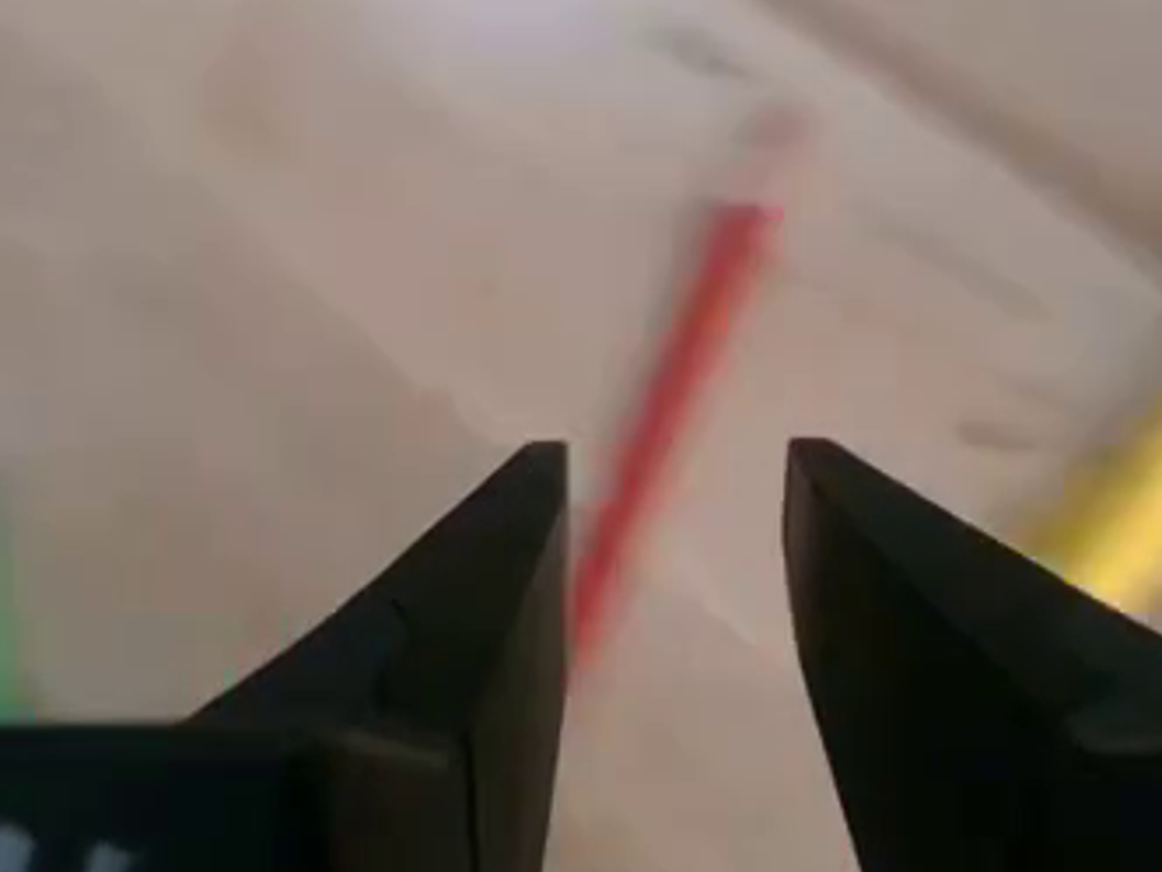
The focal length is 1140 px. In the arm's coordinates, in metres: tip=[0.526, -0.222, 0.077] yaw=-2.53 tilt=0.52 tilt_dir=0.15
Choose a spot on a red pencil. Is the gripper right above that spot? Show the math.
Red pencil: pixel (663, 418)
Going straight down, the gripper lands at: (866, 354)
Error right in the image ~ -0.034 m
Error up in the image ~ -0.013 m
Image right, in the arm's axes = (cos(yaw), sin(yaw)) = (cos(-2.53), sin(-2.53)) = (-0.819, -0.574)
Image up, in the arm's axes = (-sin(yaw), cos(yaw)) = (0.574, -0.819)
Move = error right * image right + error up * image up = -0.034 * (-0.819, -0.574) + (-0.013) * (0.574, -0.819) = (0.020, 0.030) m
Goal = tip + move = (0.526, -0.222) + (0.020, 0.030) = (0.546, -0.192) m
Distance to move = sqrt(0.020**2 + 0.030**2) = 0.036 m
Lined up (within 0.02 m)? 0.036 >= 0.02, so no
